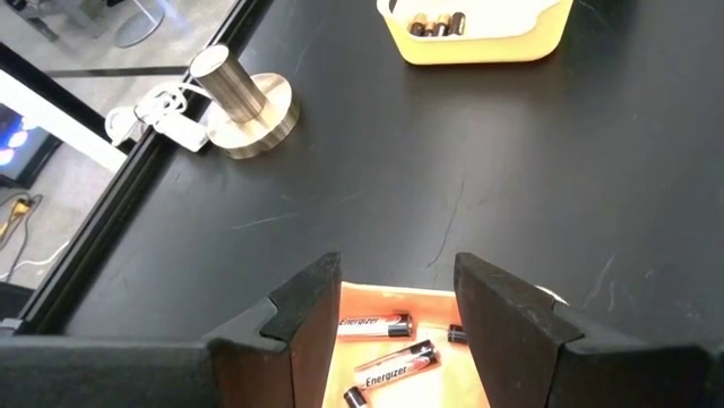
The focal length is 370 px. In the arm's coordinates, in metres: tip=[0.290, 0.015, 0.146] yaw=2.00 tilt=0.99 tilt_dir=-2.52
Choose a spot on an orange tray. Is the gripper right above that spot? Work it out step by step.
Orange tray: pixel (444, 387)
Where the gripper would land: (453, 372)
Offset right in the image ~ -0.007 m
Offset up in the image ~ -0.008 m
Image right, in the arm's axes = (cos(yaw), sin(yaw)) = (cos(2.00), sin(2.00)) = (-0.416, 0.909)
Image up, in the arm's axes = (-sin(yaw), cos(yaw)) = (-0.909, -0.416)
Move = offset right * image right + offset up * image up = -0.007 * (-0.416, 0.909) + (-0.008) * (-0.909, -0.416) = (0.010, -0.003) m
Goal = tip + move = (0.290, 0.015) + (0.010, -0.003) = (0.300, 0.012) m
Length of the move = sqrt(0.010**2 + (-0.003)**2) = 0.010 m
Lined up (within 0.02 m)? 0.010 < 0.02, so yes
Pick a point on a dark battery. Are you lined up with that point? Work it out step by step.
Dark battery: pixel (454, 338)
Where the gripper would land: (453, 372)
Offset right in the image ~ 0.004 m
Offset up in the image ~ 0.019 m
Image right, in the arm's axes = (cos(yaw), sin(yaw)) = (cos(2.00), sin(2.00)) = (-0.416, 0.909)
Image up, in the arm's axes = (-sin(yaw), cos(yaw)) = (-0.909, -0.416)
Move = offset right * image right + offset up * image up = 0.004 * (-0.416, 0.909) + 0.019 * (-0.909, -0.416) = (-0.019, -0.004) m
Goal = tip + move = (0.290, 0.015) + (-0.019, -0.004) = (0.271, 0.011) m
Length of the move = sqrt((-0.019)**2 + (-0.004)**2) = 0.019 m
Lined up (within 0.02 m)? 0.019 < 0.02, so yes
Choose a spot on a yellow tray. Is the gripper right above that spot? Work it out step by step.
Yellow tray: pixel (524, 47)
Where the gripper would land: (453, 372)
Offset right in the image ~ 0.106 m
Offset up in the image ~ 0.269 m
Image right, in the arm's axes = (cos(yaw), sin(yaw)) = (cos(2.00), sin(2.00)) = (-0.416, 0.909)
Image up, in the arm's axes = (-sin(yaw), cos(yaw)) = (-0.909, -0.416)
Move = offset right * image right + offset up * image up = 0.106 * (-0.416, 0.909) + 0.269 * (-0.909, -0.416) = (-0.289, -0.016) m
Goal = tip + move = (0.290, 0.015) + (-0.289, -0.016) = (0.001, -0.001) m
Length of the move = sqrt((-0.289)**2 + (-0.016)**2) = 0.289 m
Lined up (within 0.02 m)? 0.289 >= 0.02, so no
